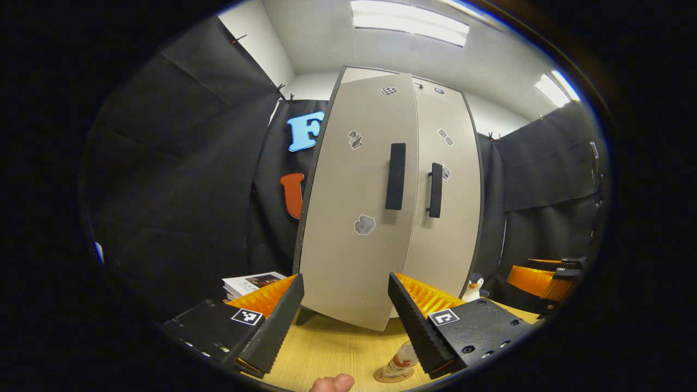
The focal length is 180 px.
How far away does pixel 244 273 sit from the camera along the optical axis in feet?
2.32

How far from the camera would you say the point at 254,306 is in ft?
0.25

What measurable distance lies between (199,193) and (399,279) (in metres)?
0.71

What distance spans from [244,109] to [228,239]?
0.73 metres

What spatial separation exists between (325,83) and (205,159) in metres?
1.60

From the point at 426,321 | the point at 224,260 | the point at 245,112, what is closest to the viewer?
the point at 426,321

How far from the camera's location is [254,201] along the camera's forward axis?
815 mm

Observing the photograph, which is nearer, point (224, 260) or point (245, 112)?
point (224, 260)

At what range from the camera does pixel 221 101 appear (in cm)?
49.7

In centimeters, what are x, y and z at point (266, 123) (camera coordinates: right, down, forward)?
(-49.4, -52.0, 88.9)

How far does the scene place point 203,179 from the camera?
499 millimetres

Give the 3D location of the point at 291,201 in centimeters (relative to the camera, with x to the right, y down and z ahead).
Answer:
(-28.9, 1.2, 85.9)

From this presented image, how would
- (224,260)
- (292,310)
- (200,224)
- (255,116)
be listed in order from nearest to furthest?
(292,310) < (200,224) < (224,260) < (255,116)

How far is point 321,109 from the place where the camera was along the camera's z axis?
0.97 meters

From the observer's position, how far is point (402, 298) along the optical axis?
0.10 meters

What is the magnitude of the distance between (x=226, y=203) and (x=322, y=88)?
1598mm

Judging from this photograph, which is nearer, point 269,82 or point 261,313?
point 261,313

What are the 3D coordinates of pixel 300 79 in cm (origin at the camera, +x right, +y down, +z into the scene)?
(-54.1, -155.2, 149.7)

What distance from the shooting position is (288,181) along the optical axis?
874 millimetres

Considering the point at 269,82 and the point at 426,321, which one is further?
the point at 269,82

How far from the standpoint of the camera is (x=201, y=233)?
48.5 centimetres

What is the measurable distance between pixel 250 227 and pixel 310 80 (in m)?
1.81

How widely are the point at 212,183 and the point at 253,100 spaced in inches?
22.22
